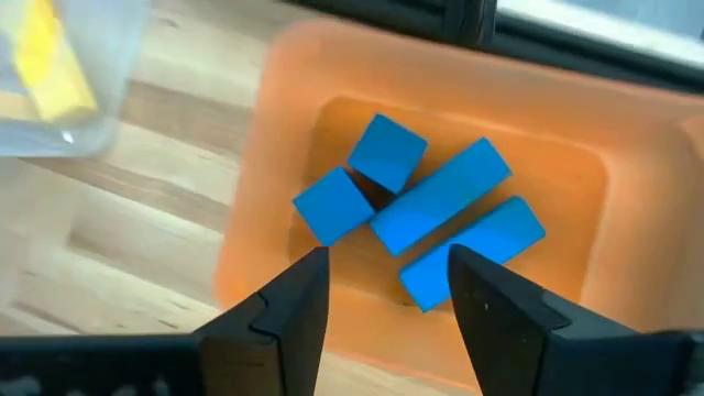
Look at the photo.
- Can you work out the 3D position of the blue bar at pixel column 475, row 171 relative to the camera? Please use x right, y down, z forward and give the numbers in millimetres.
= (62, -15, 191)
